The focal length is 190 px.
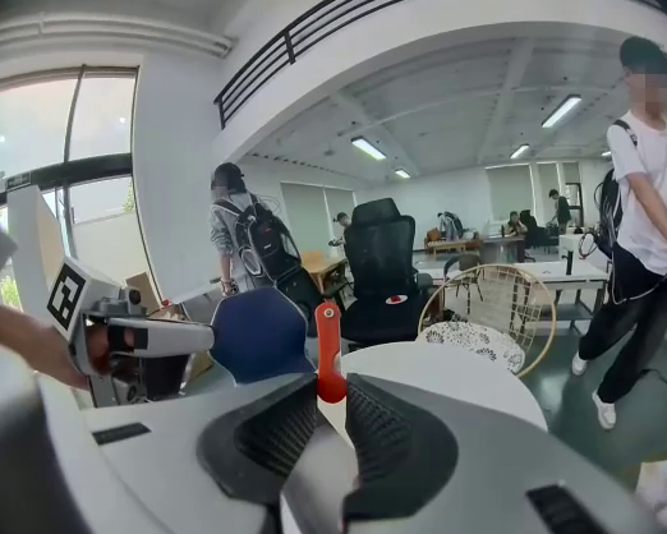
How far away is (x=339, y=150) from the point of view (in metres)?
3.695

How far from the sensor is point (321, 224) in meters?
4.852

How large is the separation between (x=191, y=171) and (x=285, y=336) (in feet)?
9.430

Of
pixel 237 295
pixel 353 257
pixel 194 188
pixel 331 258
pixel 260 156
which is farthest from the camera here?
pixel 331 258

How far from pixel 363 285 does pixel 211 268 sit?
2.204 metres

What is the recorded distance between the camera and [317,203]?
4.756 meters

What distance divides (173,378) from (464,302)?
3118 mm

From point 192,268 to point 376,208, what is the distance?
94.97 inches

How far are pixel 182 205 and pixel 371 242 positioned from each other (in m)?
2.550

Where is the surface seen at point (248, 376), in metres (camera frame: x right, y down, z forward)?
(-0.413, 0.522, 0.806)

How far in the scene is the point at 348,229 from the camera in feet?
4.894

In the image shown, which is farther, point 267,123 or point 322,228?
point 322,228

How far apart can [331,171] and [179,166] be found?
3.810 metres

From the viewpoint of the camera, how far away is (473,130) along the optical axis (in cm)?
301.6

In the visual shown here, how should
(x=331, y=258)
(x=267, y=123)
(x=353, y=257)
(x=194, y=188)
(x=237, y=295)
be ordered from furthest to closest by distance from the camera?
(x=331, y=258)
(x=194, y=188)
(x=267, y=123)
(x=353, y=257)
(x=237, y=295)

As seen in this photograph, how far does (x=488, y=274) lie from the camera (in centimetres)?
311.5

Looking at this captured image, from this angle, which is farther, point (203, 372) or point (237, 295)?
point (203, 372)

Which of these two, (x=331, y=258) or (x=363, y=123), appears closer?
(x=363, y=123)

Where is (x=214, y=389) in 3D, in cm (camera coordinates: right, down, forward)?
(-104.0, 103.8, 132.9)

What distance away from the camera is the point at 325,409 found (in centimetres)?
26.6

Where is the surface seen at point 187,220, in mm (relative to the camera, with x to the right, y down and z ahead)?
(-1986, -661, 2257)

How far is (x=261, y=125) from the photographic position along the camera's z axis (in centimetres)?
191.4

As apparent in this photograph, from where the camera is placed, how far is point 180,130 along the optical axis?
6.880 ft
